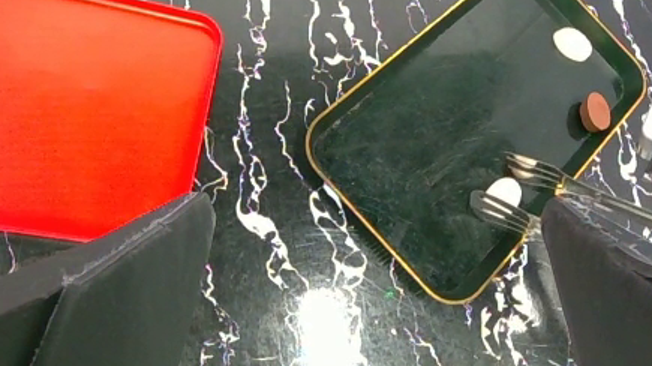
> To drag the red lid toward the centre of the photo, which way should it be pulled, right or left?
right
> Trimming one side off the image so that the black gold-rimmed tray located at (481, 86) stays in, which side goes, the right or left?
left
